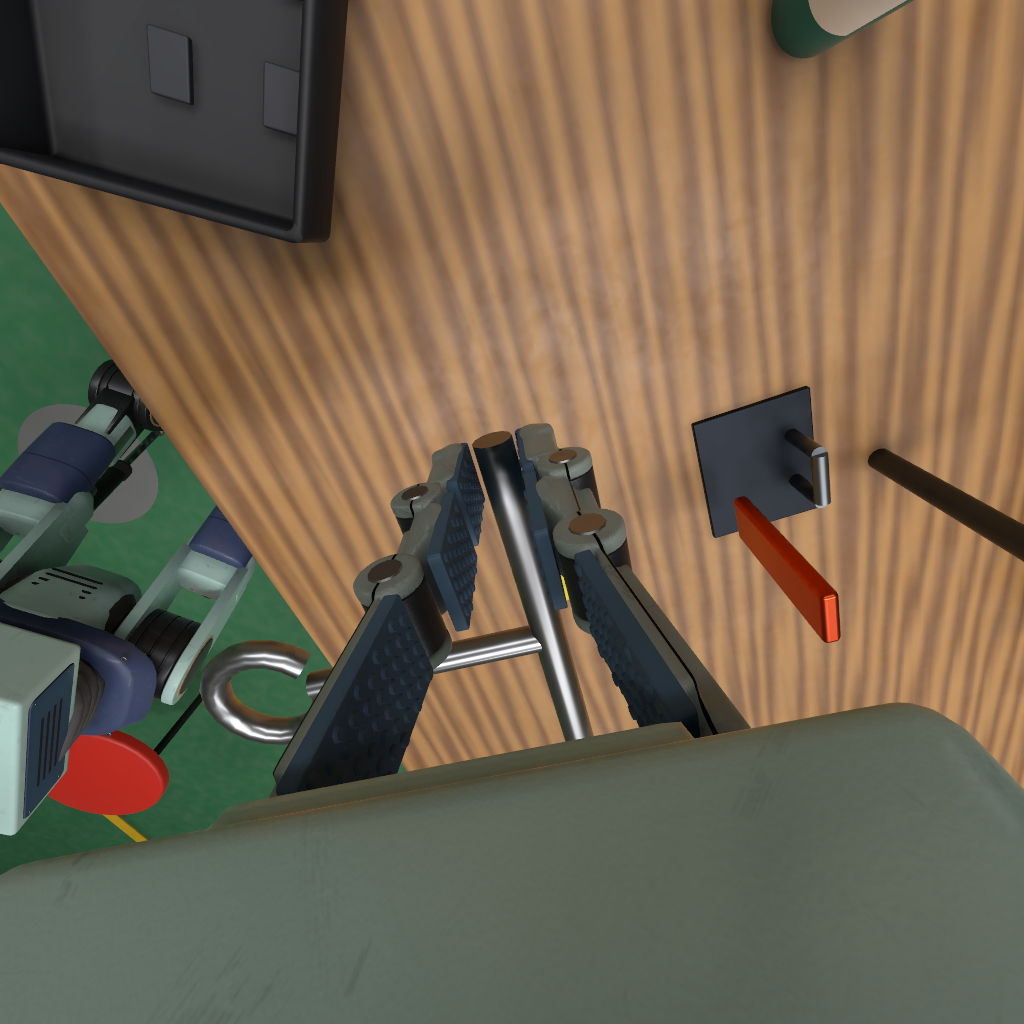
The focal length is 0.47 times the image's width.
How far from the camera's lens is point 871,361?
0.55m

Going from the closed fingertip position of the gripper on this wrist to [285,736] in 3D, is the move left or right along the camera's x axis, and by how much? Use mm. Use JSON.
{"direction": "left", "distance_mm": 99}

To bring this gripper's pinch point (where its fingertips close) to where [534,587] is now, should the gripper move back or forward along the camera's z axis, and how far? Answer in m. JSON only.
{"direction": "forward", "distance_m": 0.024}

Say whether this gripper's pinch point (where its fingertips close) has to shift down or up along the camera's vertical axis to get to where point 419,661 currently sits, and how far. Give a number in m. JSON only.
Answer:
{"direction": "down", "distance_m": 0.041}

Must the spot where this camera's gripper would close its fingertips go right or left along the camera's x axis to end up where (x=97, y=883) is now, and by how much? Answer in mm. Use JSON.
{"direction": "left", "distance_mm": 34}

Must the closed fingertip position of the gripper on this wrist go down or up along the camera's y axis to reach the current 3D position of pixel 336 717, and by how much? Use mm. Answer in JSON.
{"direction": "down", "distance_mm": 41}

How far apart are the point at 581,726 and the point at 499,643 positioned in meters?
0.06

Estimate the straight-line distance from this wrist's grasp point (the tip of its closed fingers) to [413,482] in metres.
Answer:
0.46

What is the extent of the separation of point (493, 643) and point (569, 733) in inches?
2.46

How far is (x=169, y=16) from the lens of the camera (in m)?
0.41

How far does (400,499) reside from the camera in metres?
0.15

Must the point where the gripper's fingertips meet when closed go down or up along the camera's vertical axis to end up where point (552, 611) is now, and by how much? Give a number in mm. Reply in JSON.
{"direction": "down", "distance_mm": 47}

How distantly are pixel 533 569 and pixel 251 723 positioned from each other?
0.15 metres

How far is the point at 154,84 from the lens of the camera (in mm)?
421

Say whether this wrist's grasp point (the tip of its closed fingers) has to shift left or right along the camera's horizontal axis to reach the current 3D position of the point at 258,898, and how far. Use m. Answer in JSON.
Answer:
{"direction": "left", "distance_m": 0.017}

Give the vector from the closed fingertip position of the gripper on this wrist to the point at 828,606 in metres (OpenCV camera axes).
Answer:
(0.254, 0.082, 0.232)

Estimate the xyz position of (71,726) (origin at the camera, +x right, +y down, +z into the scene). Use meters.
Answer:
(-0.490, 0.239, 0.568)

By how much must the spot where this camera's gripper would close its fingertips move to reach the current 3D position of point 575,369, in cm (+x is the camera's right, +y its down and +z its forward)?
(7.3, -14.6, 38.1)

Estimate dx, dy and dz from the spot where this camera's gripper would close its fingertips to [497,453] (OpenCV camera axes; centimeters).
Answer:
(-0.1, -1.2, -0.2)

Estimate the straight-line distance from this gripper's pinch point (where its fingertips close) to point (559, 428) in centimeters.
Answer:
42.6
